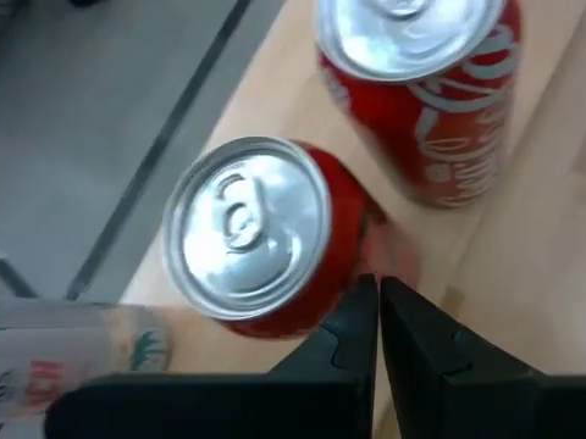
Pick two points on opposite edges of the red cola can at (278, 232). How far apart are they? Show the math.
True size ~ 6.2 cm
Endpoints: (173, 278), (366, 194)
Apparent size = sqrt((366 - 173)**2 + (278 - 194)**2) = 210 px
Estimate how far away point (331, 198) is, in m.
0.105
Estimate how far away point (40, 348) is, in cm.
17.7
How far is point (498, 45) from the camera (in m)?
0.104
